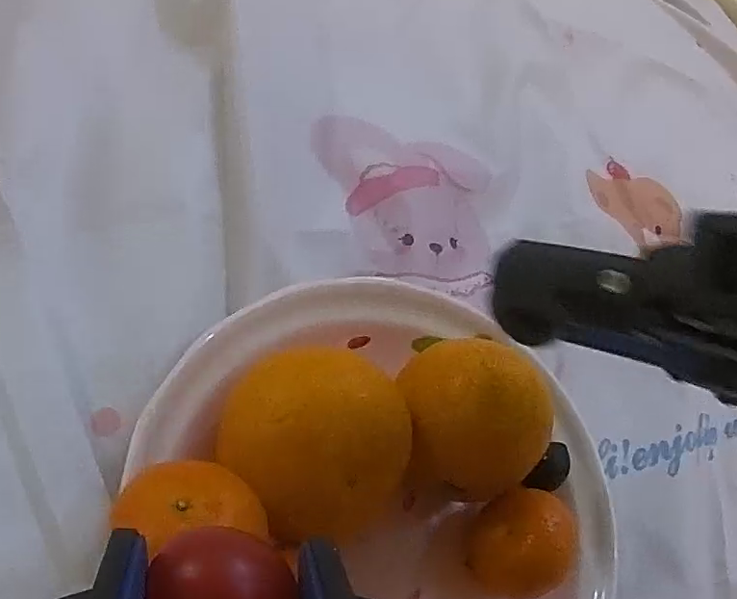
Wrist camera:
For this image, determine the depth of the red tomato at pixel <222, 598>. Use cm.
10.1 centimeters.
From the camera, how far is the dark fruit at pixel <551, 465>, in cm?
22.4 centimeters.
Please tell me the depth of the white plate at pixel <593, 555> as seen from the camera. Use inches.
8.7 inches.
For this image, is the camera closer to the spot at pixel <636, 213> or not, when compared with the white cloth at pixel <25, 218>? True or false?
False.
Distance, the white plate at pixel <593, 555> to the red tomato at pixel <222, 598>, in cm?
18.1 centimeters.
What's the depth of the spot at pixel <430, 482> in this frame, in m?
0.203 meters.
